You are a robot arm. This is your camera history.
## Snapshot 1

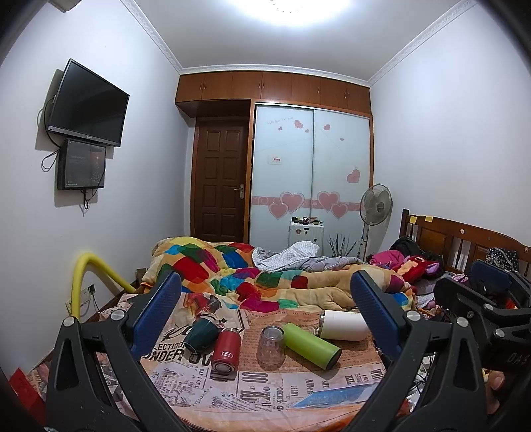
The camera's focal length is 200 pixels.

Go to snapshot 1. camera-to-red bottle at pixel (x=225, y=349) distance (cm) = 38.2
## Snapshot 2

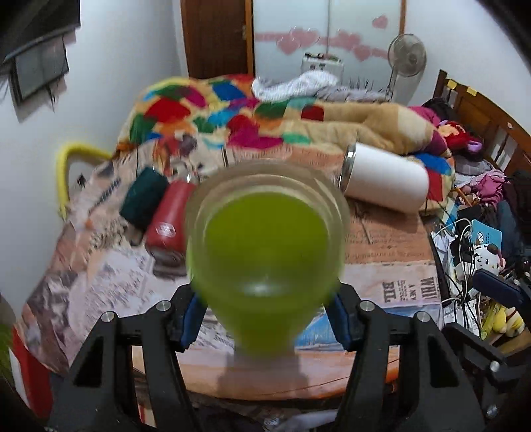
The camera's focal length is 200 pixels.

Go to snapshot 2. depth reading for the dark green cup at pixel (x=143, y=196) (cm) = 26.2
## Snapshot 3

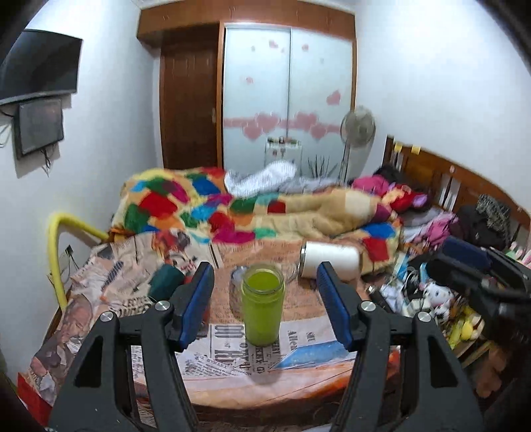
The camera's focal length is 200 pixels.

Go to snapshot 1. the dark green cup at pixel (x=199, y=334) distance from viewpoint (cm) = 42.1
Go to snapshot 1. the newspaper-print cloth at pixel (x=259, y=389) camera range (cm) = 31.7
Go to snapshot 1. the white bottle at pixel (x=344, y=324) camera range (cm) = 44.7
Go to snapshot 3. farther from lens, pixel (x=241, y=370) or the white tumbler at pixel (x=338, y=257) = white tumbler at pixel (x=338, y=257)
